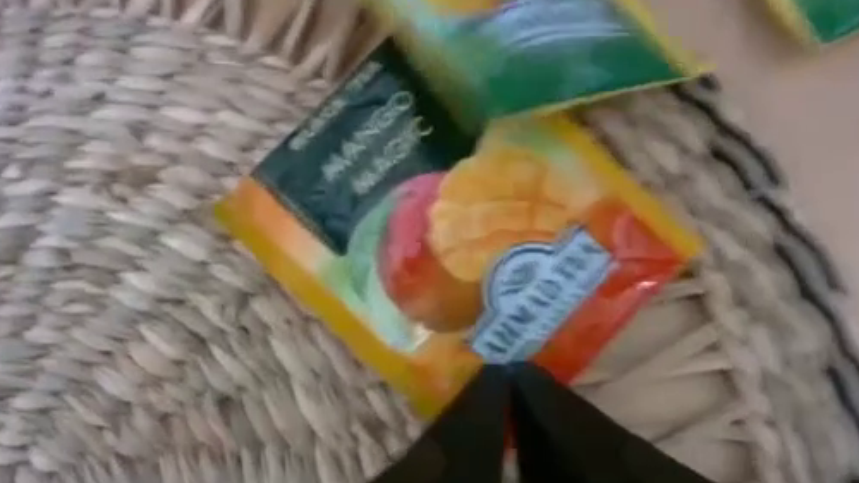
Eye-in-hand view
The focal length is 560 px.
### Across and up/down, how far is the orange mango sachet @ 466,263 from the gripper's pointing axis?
Left: 8 mm, up: 25 mm

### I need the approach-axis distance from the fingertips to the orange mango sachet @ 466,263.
7 mm

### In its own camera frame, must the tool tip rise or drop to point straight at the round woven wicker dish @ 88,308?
Up

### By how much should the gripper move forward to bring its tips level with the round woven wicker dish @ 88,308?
9 mm

